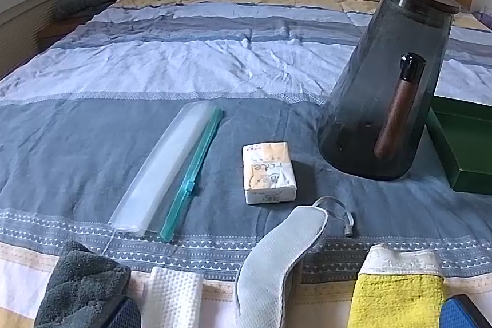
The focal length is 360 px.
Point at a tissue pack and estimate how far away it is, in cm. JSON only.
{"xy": [269, 173], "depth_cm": 37.6}
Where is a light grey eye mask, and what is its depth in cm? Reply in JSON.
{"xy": [263, 327], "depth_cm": 23.5}
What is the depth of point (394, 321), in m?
0.252
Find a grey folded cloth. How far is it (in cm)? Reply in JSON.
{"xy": [68, 304], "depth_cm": 23.0}
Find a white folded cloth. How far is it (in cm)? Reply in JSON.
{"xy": [169, 327], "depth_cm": 26.0}
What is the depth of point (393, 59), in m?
0.340
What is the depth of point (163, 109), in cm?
51.8
